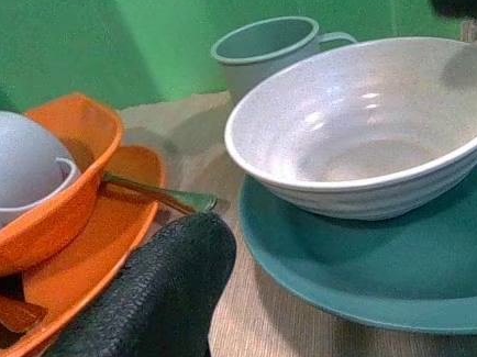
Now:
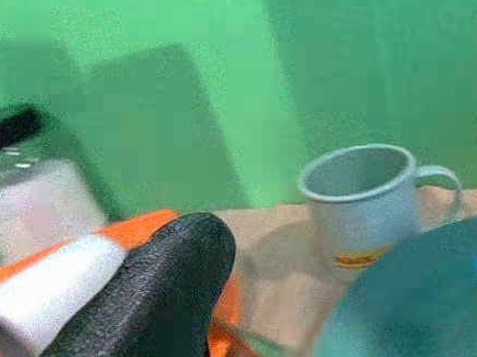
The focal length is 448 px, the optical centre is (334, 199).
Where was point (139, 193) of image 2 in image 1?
[41, 95]
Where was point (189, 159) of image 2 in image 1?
[91, 51]
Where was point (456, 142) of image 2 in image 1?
[356, 9]
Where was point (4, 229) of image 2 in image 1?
out of view
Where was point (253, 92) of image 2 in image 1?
out of view
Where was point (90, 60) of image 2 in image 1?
out of view
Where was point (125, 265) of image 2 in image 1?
on the gripper
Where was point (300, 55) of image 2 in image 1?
out of view
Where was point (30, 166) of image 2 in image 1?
out of view
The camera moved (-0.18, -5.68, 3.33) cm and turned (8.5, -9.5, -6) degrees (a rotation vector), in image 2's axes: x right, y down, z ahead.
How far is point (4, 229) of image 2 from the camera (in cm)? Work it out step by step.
Same point in image 1: out of view, so can't triangulate
Depth by eye ≈ 41.5 cm
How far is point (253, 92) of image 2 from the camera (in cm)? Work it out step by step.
Same point in image 1: out of view, so can't triangulate
Depth by eye ≈ 40.2 cm
